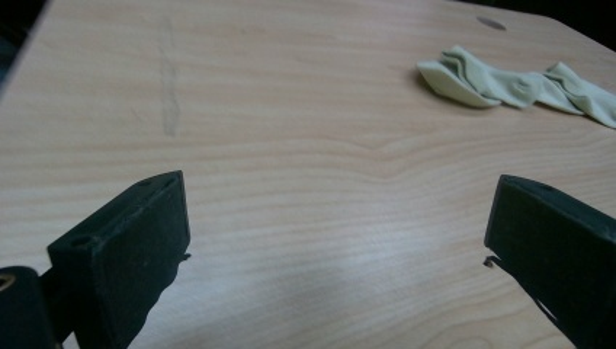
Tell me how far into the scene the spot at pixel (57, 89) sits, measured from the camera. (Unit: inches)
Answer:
7.0in from the camera.
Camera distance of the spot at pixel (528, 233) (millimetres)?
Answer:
That's 77mm.
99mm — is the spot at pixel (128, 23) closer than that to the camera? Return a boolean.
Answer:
False
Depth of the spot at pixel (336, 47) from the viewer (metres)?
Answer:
0.302m, roughly.
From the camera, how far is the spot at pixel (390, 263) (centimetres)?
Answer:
14.7cm, roughly.
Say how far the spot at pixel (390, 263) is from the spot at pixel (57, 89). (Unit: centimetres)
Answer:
Best guess: 20.5cm.
